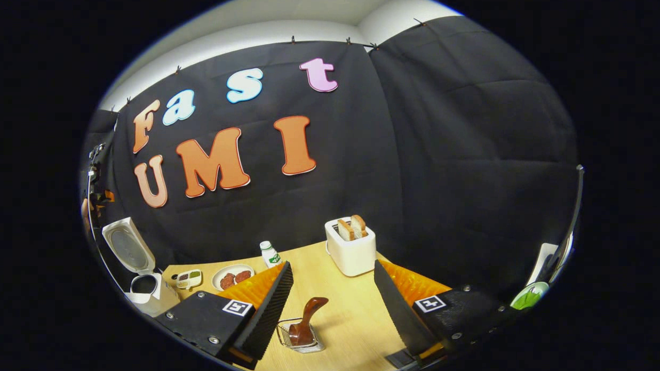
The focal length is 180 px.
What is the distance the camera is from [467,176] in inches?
19.90

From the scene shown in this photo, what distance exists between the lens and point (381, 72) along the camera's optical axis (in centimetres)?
75.7

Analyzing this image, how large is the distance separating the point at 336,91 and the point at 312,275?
3.151ft

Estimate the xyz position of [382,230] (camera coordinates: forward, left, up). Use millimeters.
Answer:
(926, -303, -291)

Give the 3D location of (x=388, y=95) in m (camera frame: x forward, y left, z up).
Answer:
(0.787, -0.322, 0.567)

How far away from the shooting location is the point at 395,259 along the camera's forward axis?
968mm

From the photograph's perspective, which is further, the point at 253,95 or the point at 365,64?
the point at 365,64

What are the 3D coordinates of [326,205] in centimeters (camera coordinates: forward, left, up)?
(83.0, 1.8, -11.1)

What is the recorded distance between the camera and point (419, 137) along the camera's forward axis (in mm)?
690

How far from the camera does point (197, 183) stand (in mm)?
629

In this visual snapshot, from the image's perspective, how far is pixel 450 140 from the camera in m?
0.545

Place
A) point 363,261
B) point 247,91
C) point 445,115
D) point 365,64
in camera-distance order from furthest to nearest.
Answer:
1. point 365,64
2. point 247,91
3. point 445,115
4. point 363,261

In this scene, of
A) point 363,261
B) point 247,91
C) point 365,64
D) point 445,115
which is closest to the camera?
point 363,261

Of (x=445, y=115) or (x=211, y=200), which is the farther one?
(x=211, y=200)

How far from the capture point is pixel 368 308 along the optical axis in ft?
1.065

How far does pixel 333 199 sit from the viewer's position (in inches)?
32.93

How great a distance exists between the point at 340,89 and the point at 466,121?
639 millimetres

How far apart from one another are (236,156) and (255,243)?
482 millimetres

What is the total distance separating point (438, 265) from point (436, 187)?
459 millimetres

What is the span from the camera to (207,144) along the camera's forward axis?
62.0 centimetres

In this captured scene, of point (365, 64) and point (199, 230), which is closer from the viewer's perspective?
point (199, 230)

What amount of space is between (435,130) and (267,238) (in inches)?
37.84

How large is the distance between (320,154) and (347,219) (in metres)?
0.384
